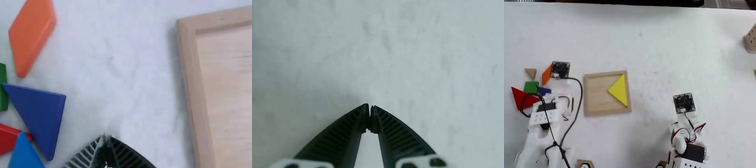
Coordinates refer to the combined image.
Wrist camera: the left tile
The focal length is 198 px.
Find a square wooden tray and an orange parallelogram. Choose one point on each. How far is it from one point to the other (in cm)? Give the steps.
Square wooden tray: pixel (188, 92), depth ≈ 13.7 cm
Orange parallelogram: pixel (32, 34), depth ≈ 14.3 cm
Difference across the image ≈ 11.8 cm
Depth difference = 14.3 − 13.7 = 0.6 cm
Straight-line distance = √(difference across the image² + depth difference²) = √(11.8² + 0.6²) = 11.8 cm
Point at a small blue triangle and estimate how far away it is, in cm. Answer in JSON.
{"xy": [22, 164], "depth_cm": 14.0}
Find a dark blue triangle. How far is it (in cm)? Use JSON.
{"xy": [38, 116], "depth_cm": 13.9}
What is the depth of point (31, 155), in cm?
13.9
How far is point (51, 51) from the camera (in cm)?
15.1
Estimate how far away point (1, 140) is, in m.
0.142
